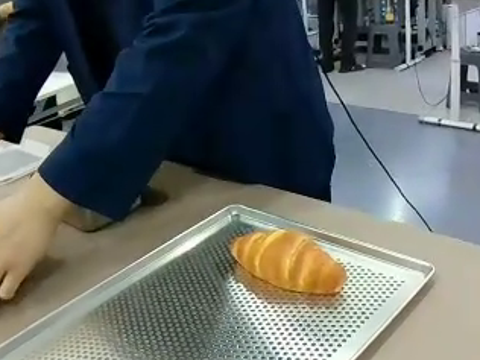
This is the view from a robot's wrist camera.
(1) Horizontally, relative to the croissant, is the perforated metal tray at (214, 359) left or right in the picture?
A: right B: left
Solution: B
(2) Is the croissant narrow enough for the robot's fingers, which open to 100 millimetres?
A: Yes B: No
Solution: A
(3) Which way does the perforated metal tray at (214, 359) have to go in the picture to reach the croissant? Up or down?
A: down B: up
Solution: B
